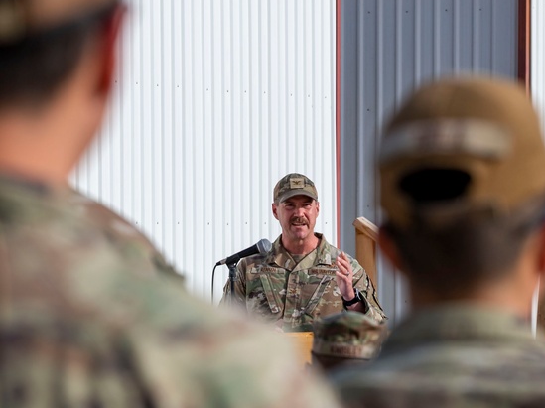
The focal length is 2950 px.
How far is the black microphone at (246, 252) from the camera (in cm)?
1784.5
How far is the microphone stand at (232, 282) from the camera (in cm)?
1764.2
